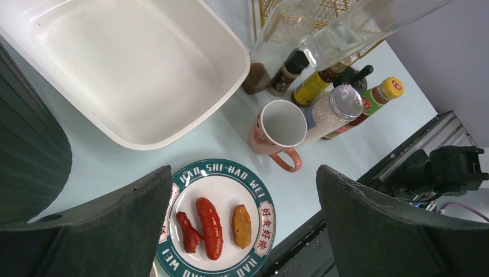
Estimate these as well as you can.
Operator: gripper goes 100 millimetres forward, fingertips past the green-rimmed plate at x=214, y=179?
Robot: no
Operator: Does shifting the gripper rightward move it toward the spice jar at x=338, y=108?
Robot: yes
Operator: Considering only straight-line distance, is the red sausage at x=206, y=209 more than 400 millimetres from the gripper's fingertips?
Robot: no
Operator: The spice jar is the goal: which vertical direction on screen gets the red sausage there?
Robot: up
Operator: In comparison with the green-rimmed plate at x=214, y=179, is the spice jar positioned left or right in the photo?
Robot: right
